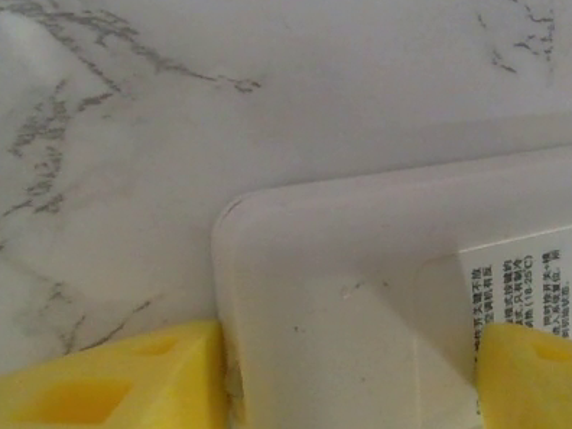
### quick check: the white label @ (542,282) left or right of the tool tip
right

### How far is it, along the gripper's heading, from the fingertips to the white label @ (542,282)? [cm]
0.7

